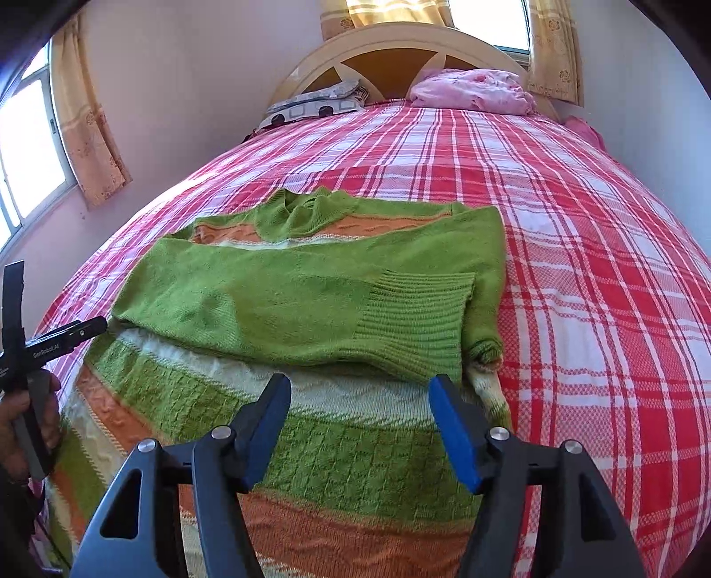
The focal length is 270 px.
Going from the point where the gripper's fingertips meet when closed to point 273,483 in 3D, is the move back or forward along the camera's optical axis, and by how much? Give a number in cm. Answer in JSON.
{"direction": "back", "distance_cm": 2.6}

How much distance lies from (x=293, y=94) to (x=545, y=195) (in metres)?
1.719

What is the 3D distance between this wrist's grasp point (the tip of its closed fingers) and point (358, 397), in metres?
0.009

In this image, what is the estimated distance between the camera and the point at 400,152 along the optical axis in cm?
43.4

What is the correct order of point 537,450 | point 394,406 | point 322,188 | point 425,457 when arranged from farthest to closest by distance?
point 322,188 → point 394,406 → point 425,457 → point 537,450

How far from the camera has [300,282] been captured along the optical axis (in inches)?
7.67

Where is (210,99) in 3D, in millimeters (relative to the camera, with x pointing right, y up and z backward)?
(-1130, 1580, -1406)

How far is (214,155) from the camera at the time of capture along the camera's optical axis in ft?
5.348

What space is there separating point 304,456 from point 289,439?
1.3 centimetres

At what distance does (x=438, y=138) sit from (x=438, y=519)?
0.616m

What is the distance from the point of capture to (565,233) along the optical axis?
210 mm

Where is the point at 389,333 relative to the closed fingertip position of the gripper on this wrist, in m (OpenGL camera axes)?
(0.015, 0.022, -0.013)

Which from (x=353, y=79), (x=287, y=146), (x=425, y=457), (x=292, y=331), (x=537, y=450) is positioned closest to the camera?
(x=537, y=450)

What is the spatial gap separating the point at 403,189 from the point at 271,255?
189 mm

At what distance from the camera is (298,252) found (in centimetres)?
22.3

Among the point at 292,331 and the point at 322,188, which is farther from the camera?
the point at 322,188

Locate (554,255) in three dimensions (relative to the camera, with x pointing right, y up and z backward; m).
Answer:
(0.174, 0.044, -0.193)

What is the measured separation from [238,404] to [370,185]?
30.2 cm

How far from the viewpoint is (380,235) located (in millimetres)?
230

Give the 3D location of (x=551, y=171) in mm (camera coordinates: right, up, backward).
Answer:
(307, 213, -313)

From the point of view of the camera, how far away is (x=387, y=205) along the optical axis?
274 mm

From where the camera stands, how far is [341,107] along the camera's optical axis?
1.096m

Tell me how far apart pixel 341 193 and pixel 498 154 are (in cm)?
31.2

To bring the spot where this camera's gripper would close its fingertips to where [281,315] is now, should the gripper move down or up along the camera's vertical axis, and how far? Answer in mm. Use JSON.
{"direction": "up", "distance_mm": 30}

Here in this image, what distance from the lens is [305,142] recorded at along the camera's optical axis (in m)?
0.653

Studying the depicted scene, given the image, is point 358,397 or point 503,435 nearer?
point 503,435

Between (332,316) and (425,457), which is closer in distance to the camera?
(425,457)
